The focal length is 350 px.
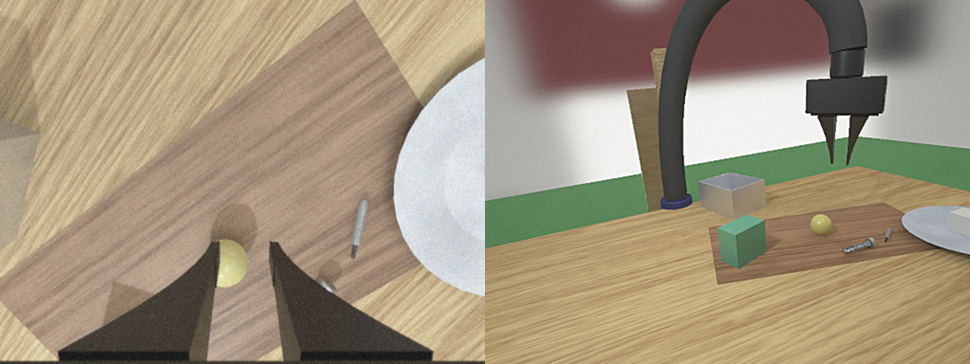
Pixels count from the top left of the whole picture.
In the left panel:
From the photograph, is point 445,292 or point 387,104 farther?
point 445,292

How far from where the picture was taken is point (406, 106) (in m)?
0.28

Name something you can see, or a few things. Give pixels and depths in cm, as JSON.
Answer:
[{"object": "plug", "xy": [359, 225], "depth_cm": 29.8}, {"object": "ball", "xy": [231, 263], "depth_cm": 28.2}]

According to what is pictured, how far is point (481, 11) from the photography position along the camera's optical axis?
10.21 inches

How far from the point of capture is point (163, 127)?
0.968ft

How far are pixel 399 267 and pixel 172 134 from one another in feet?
0.76

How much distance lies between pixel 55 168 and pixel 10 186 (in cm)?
3.6

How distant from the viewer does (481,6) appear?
0.26 metres

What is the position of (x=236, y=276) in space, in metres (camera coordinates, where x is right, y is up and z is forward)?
(-0.005, -0.077, 0.285)

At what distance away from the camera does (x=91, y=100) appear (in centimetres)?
29.3

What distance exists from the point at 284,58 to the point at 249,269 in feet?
0.61

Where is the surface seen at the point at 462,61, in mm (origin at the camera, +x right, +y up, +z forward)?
(169, 93, 269)

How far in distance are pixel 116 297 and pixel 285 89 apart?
0.25 metres

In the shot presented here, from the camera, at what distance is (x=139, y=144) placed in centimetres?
30.0

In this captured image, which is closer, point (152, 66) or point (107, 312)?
point (152, 66)

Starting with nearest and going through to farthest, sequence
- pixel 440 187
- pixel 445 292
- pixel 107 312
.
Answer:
pixel 440 187 < pixel 445 292 < pixel 107 312

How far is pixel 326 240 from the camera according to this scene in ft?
1.02

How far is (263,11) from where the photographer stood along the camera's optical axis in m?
0.27
